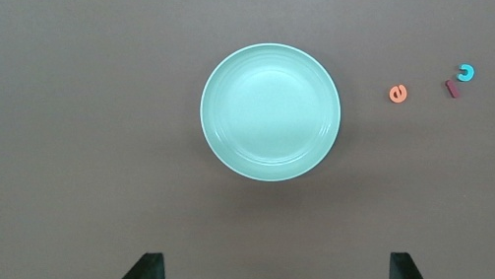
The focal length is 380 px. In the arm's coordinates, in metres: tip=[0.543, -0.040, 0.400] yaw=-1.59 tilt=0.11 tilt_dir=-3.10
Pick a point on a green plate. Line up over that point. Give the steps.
Green plate: pixel (269, 113)
Going straight down, the gripper lands at: (292, 105)
Error right in the picture ≈ -0.035 m
Error up in the picture ≈ -0.011 m
Picture right, in the arm's axes = (cos(yaw), sin(yaw)) = (cos(-1.59), sin(-1.59)) = (-0.019, -1.000)
Picture up, in the arm's axes = (-sin(yaw), cos(yaw)) = (1.000, -0.019)
Move = error right × picture right + error up × picture up = -0.035 × (-0.019, -1.000) + (-0.011) × (1.000, -0.019) = (-0.010, 0.035) m
Goal = tip + move = (0.543, -0.040) + (-0.010, 0.035) = (0.533, -0.005) m
Length of the move = √((-0.010)² + 0.035²) = 0.036 m
Already lined up (within 0.02 m)? 0.036 ≥ 0.02, so no
